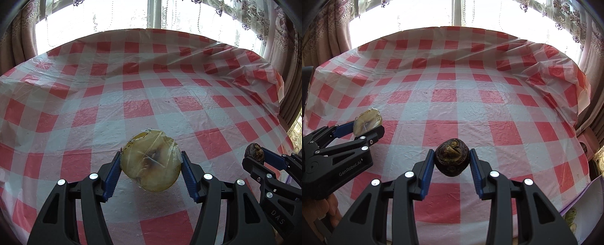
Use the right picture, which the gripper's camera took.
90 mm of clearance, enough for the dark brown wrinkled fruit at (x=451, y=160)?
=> Yes.
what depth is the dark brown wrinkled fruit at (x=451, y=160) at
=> About 10.5 cm.
